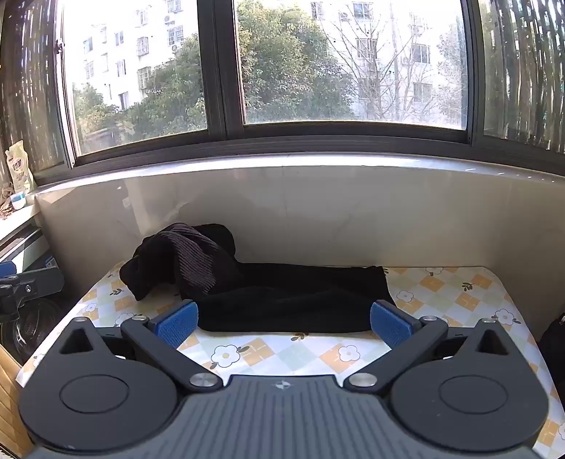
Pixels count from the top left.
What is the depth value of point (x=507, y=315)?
41.6 centimeters
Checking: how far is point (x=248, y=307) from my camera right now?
51.1 centimeters
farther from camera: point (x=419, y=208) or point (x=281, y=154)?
point (x=281, y=154)
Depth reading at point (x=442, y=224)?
56.0 centimeters
